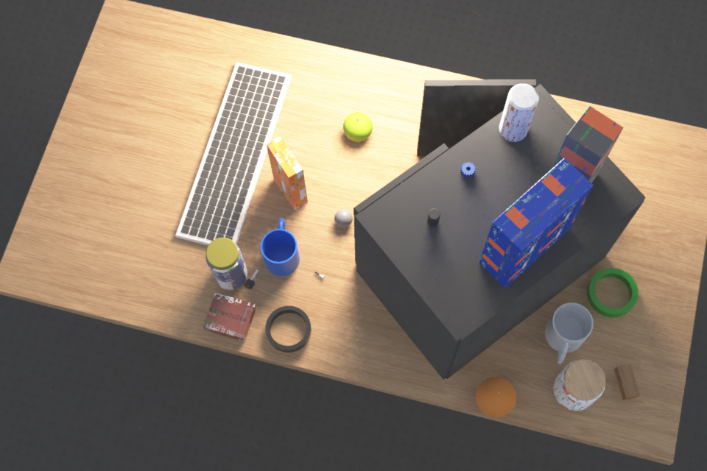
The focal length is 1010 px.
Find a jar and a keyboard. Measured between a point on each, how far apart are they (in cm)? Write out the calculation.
Jar: pixel (226, 263), depth ≈ 198.5 cm
Keyboard: pixel (233, 155), depth ≈ 220.8 cm
Offset in the image plane ≈ 23.1 cm
Depth offset = 220.8 - 198.5 = 22.3 cm
Total distance = sqrt(offset in the image plane^2 + depth offset^2) = sqrt(23.1^2 + 22.3^2) = 32.1 cm
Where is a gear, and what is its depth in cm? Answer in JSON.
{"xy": [466, 168], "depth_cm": 184.0}
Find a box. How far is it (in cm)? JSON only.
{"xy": [534, 222], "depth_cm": 159.8}
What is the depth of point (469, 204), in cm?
182.8
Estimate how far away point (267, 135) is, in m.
2.223
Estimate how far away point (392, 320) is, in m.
2.091
